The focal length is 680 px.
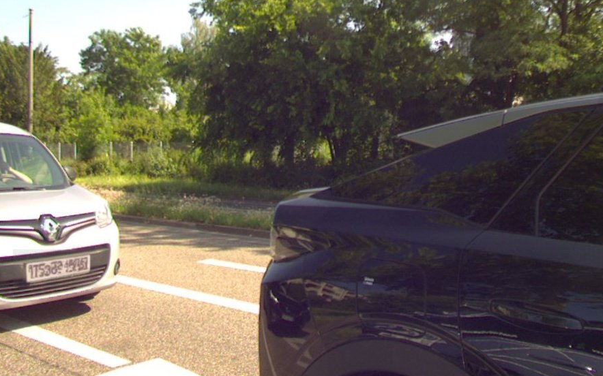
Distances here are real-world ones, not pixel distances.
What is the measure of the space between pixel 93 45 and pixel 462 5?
49.0 metres

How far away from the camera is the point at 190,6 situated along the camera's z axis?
2570cm

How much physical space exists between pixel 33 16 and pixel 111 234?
46.4m

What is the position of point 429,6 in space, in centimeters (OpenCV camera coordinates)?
(392, -543, 2075)

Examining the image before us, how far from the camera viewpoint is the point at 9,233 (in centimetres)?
527

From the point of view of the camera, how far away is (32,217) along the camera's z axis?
540cm

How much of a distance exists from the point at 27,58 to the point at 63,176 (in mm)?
44353

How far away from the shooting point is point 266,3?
21.9 m

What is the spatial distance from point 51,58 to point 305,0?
1353 inches

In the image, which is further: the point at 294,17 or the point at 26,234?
the point at 294,17

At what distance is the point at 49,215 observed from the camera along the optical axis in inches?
216

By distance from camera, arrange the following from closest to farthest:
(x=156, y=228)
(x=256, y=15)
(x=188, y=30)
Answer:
(x=156, y=228)
(x=256, y=15)
(x=188, y=30)

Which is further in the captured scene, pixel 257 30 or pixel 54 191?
pixel 257 30

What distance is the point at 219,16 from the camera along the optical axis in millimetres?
25549

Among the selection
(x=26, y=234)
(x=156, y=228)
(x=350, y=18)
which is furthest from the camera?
(x=350, y=18)

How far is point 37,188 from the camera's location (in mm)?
6245

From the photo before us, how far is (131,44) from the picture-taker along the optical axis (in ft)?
206

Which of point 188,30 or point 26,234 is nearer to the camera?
point 26,234

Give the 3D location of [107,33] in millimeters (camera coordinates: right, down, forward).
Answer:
(-18128, -14043, 61880)

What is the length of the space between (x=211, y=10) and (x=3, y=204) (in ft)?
69.1

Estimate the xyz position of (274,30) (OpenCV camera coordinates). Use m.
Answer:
(-0.87, -5.01, 21.94)

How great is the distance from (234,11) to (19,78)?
3035cm

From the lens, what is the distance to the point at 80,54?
61574 mm
